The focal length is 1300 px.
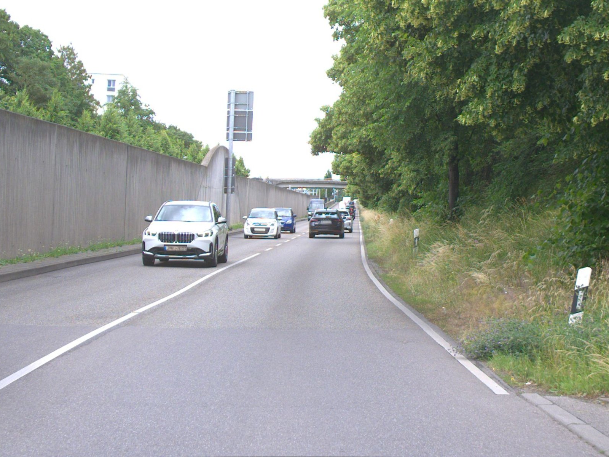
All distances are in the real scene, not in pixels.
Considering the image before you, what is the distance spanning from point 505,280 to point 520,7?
5.39 metres

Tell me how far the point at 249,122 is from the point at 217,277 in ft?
157

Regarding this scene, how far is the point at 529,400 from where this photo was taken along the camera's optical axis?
34.8 feet

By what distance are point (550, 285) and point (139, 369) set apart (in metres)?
8.32

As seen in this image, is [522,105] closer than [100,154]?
Yes

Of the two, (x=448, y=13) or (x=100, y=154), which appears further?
(x=100, y=154)

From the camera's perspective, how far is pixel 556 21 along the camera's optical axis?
15.2m

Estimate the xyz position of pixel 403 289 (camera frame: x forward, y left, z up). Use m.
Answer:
(23.80, -1.80, -1.10)

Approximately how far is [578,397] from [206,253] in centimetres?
2189

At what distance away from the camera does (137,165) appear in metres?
43.1

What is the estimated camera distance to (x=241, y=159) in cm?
7396

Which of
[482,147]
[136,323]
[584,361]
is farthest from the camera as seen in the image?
[482,147]

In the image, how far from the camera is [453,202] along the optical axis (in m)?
38.5

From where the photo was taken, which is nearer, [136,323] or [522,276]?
[136,323]

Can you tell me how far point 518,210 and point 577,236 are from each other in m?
12.9

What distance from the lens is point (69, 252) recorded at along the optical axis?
104 feet

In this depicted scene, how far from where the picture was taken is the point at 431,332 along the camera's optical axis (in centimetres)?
1581

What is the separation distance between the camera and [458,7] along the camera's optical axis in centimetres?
1676

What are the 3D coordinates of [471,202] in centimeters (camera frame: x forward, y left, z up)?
(3793, -483, 75)

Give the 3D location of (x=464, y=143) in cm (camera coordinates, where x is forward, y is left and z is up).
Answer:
(3536, -433, 230)

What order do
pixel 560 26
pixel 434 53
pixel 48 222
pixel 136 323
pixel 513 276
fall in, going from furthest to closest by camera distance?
pixel 48 222, pixel 513 276, pixel 434 53, pixel 136 323, pixel 560 26

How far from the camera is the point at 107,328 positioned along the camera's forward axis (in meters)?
15.9

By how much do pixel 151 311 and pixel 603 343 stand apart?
8728mm
